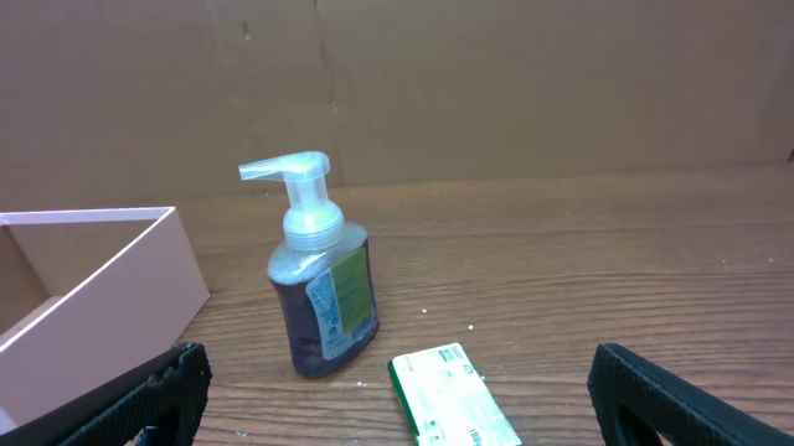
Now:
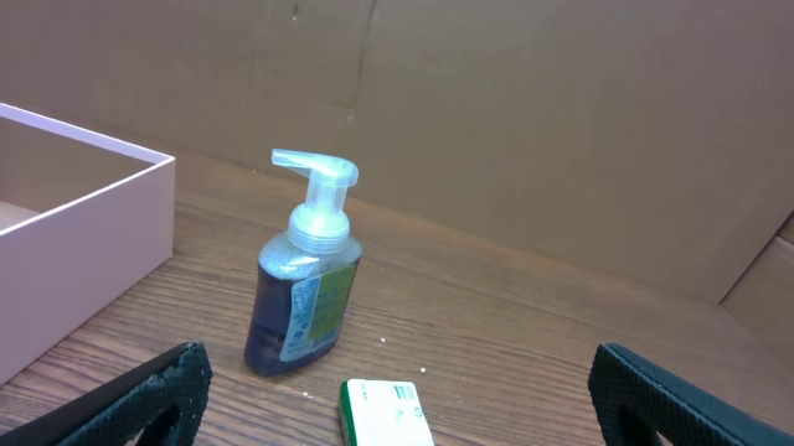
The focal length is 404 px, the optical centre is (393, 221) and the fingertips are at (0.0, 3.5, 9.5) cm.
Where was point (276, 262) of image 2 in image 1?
[282, 270]
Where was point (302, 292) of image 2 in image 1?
[318, 291]
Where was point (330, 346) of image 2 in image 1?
[373, 332]
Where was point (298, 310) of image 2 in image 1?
[322, 308]
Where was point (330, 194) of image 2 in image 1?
[310, 189]
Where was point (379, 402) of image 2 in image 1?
[425, 370]
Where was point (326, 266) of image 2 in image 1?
[333, 259]
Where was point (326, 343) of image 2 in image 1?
[368, 330]
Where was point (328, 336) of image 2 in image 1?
[365, 323]
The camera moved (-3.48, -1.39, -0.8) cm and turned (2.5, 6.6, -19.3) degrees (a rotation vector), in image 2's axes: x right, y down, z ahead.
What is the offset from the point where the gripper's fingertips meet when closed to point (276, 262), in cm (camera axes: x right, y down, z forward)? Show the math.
Match in image 1: (282, 270)
Lens distortion: small
With the camera's turn undone = (282, 270) rotated by (-2.5, -6.6, 19.3) degrees = (217, 241)
Disparity in x = 217 - 276 = -59 px
Pixels from centre = 217 - 393 = -176 px
Depth = (focal length × move right - pixels from centre × move ahead) / disparity = (404 × (-3.48) - (-176) × (-0.8)) / (-59) = (-1405.92 - 140.8) / (-59) = -1546.72 / (-59) = 26.2 cm
Right of the camera = (x - centre x) × depth / focal length = (276 - 393) × 26.2 / 404 = -7.6 cm
Down from the camera = (y - centre y) × depth / focal length = (262 - 221) × 26.2 / 404 = 2.7 cm
Offset = (right, down, depth) - fingertips = (-7.6, 2.7, 26.2) - (0.0, 3.5, 9.5) = (-7.6, -0.8, 16.7) cm
Between the fingers? no
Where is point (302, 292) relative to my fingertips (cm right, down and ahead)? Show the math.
Match in image 1: (318, 291)
Lens distortion: small
With the camera's turn undone = (318, 291) rotated by (-2.5, -6.6, 19.3) degrees = (246, 274)
Disparity in x = 246 - 302 = -56 px
Pixels from centre = 246 - 393 = -147 px
Depth = (focal length × move right - pixels from centre × move ahead) / disparity = (404 × (-3.48) - (-147) × (-0.8)) / (-56) = (-1405.92 - 117.6) / (-56) = -1523.52 / (-56) = 27.2 cm
Right of the camera = (x - centre x) × depth / focal length = (302 - 393) × 27.2 / 404 = -6.1 cm
Down from the camera = (y - centre y) × depth / focal length = (292 - 221) × 27.2 / 404 = 4.8 cm
Offset = (right, down, depth) - fingertips = (-6.1, 4.8, 27.2) - (0.0, 3.5, 9.5) = (-6.1, 1.3, 17.7) cm
Between the fingers? no
